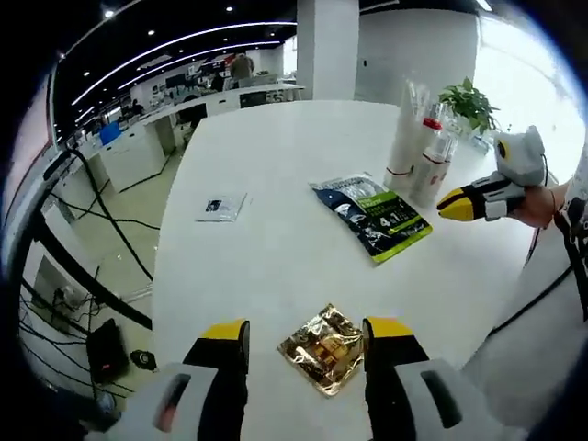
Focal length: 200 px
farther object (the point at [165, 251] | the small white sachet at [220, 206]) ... The small white sachet at [220, 206].
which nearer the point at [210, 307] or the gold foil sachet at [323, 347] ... The gold foil sachet at [323, 347].
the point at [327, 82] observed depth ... 200.0 cm.
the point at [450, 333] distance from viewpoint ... 13.1 cm.
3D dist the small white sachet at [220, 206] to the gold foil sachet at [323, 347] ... 22.5 cm.
